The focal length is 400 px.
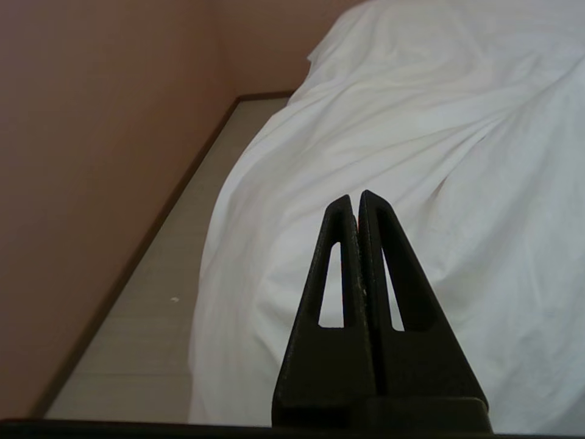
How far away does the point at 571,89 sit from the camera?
380 mm

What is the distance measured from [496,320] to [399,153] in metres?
0.197

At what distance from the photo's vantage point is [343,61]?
40.35 inches

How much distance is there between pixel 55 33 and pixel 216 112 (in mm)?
1077

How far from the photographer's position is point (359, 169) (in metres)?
0.415

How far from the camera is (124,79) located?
1.451 metres

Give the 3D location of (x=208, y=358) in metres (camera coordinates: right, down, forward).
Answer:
(-0.083, 0.139, 0.400)

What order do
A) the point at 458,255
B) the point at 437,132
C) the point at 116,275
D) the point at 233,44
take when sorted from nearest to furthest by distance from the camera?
the point at 458,255, the point at 437,132, the point at 116,275, the point at 233,44

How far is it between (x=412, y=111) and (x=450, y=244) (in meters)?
0.253

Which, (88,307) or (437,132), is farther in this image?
(88,307)

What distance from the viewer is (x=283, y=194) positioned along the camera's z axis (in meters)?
0.419

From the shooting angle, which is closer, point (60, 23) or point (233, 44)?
point (60, 23)

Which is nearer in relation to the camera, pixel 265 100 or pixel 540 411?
pixel 540 411

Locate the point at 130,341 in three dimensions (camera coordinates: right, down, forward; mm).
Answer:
(-472, 356, 1184)

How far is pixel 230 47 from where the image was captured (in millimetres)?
2413

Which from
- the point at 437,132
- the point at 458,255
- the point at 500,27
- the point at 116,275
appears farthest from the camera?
the point at 116,275

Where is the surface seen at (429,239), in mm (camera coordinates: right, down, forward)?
(123, 18, 347)

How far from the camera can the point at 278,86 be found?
99.68 inches

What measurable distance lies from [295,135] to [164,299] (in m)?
0.876

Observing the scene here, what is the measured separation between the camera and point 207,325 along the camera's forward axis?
1.343ft

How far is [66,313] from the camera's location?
1.136 metres

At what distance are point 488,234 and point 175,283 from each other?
1.165 m

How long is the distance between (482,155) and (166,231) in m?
1.397
